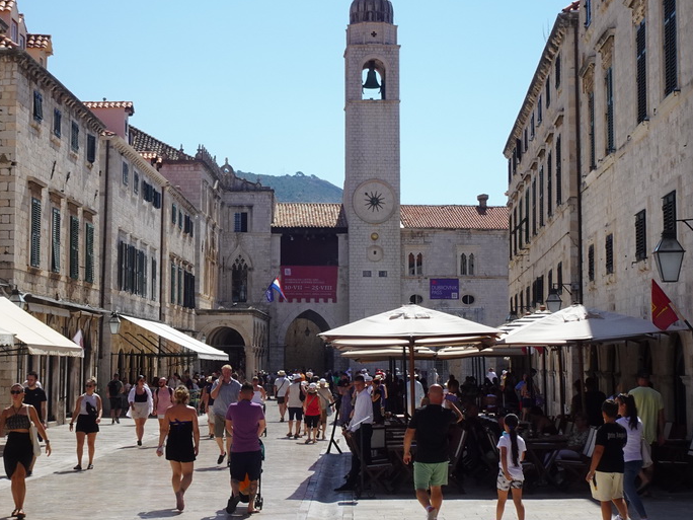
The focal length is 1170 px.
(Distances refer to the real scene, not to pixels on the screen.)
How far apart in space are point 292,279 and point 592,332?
2210 inches

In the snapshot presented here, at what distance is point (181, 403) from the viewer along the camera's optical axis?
14556 millimetres

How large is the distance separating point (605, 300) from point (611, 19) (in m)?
5.67

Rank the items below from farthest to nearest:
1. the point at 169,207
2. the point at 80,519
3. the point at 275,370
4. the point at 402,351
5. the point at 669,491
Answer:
the point at 275,370
the point at 169,207
the point at 402,351
the point at 669,491
the point at 80,519

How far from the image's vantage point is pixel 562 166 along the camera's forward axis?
28588 mm

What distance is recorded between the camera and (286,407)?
33238 mm

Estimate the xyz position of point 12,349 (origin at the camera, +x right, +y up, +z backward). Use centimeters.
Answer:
(-704, -188, -2445)

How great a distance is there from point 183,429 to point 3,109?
50.3ft

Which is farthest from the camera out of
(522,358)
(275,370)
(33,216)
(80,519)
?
(275,370)

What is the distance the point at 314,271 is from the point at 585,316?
55162 mm

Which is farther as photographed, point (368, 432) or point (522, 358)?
point (522, 358)

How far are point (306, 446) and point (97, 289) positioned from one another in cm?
1258

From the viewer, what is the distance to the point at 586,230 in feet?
87.2

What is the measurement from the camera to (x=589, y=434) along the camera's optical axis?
1772cm

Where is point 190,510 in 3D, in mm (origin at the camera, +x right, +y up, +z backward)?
(-1897, -3049, -14259)

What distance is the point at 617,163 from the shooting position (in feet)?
73.1

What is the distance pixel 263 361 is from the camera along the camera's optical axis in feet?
237

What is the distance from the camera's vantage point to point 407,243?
79.1 metres

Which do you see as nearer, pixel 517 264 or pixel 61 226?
pixel 61 226

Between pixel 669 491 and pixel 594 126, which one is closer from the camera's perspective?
pixel 669 491

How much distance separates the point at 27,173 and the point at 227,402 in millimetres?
11273

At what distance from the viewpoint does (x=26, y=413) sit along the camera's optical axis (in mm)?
13268

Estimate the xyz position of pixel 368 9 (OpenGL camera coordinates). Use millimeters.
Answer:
(1424, 16362, -76075)
